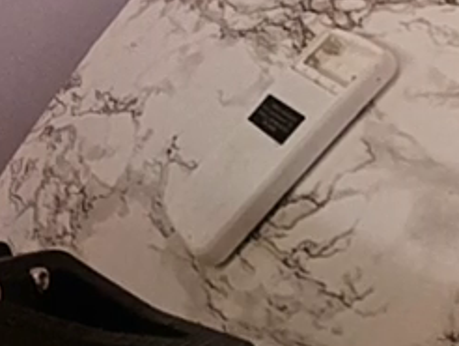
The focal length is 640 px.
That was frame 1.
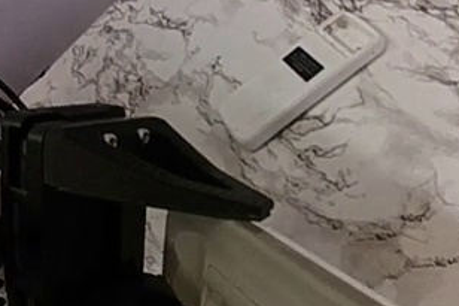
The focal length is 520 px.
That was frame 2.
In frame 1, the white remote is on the right.
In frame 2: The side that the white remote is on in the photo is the right.
